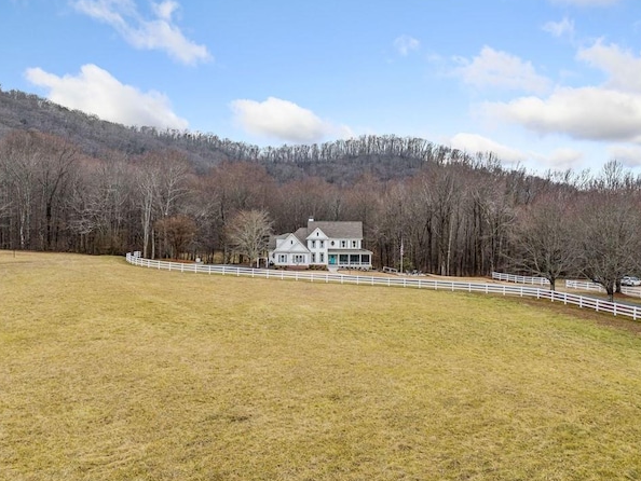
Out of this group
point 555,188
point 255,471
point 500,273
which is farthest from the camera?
point 555,188

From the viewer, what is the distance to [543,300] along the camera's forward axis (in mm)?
28095

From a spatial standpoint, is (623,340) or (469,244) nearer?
(623,340)

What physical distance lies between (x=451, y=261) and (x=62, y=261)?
49.7 metres

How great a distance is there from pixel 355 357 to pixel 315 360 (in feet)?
5.28

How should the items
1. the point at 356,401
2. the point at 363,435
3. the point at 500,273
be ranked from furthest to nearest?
the point at 500,273, the point at 356,401, the point at 363,435

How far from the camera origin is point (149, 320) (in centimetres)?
1891

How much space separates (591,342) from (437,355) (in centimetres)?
831

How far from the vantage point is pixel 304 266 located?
5238 cm

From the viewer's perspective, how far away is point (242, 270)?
38178mm

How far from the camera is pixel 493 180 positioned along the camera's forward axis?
197ft

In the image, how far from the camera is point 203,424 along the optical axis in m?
9.98

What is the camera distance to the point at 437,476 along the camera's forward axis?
26.8 ft

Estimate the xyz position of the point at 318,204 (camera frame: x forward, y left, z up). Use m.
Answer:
(73.94, 0.27, 6.63)

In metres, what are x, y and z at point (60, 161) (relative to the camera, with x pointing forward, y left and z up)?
(58.36, 37.32, 11.41)

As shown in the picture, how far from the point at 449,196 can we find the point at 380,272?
1447 centimetres

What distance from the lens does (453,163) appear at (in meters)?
66.1

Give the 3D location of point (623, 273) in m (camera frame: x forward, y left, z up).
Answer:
(27.80, -21.01, -2.28)

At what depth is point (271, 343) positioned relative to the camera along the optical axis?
1671 centimetres

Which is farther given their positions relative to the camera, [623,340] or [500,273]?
[500,273]

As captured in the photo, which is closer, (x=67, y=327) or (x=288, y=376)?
(x=288, y=376)

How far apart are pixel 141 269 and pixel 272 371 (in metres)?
28.1

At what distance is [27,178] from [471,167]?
220ft
